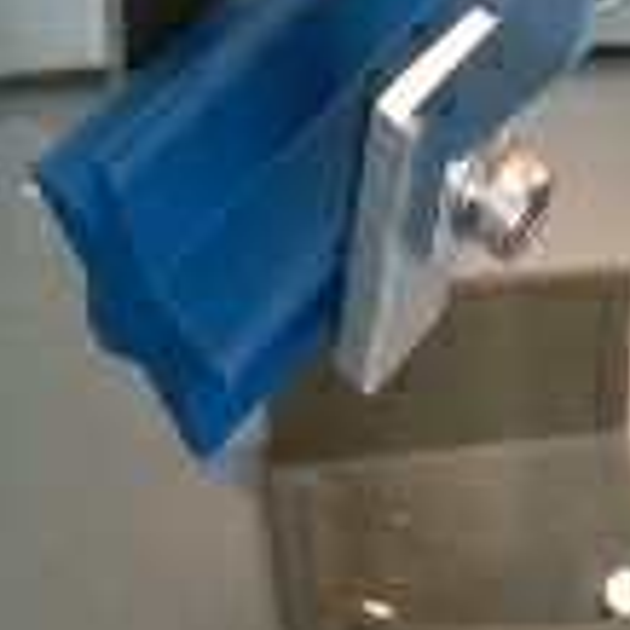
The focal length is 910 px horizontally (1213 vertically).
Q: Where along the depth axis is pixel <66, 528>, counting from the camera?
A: approx. 26.8 centimeters
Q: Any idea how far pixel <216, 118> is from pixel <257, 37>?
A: approx. 1.1 centimeters
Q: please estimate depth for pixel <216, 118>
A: approx. 13.2 centimeters
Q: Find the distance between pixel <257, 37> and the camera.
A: approx. 13.5 centimeters
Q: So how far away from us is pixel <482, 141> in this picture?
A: approx. 11.4 centimeters
